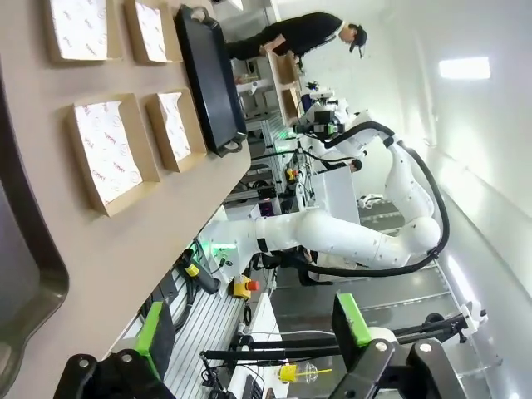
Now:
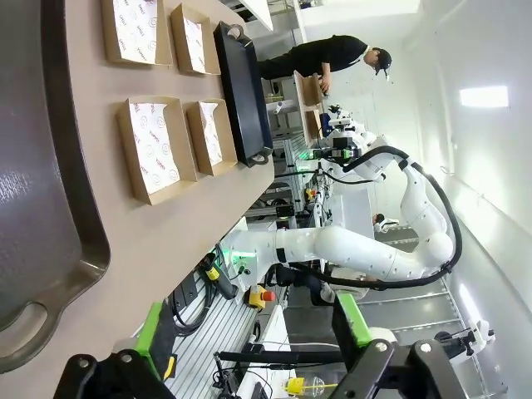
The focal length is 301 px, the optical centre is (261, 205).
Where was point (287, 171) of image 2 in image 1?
[266, 152]
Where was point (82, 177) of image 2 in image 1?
[27, 198]
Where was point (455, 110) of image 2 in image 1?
[435, 82]
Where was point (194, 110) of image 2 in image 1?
[154, 104]
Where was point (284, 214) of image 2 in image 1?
[266, 196]
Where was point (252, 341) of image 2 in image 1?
[241, 330]
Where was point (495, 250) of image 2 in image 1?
[482, 223]
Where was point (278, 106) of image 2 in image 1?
[254, 87]
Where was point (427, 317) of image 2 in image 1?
[417, 291]
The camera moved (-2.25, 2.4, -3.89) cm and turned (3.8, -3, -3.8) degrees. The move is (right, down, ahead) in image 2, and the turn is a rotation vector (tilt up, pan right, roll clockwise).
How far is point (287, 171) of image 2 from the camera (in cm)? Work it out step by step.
Match in image 1: (266, 152)
Lens distortion: small
Corrected for the turn = (266, 152) rotated by (-3.8, 3, 3.8) degrees = (284, 173)
Disparity in x = 284 - 287 = -3 px, too small to triangulate
Estimated depth ≈ 251.7 cm
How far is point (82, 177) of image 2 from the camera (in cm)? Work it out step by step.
Match in image 1: (27, 198)
Lens distortion: too large to triangulate
Estimated depth ≈ 27.3 cm
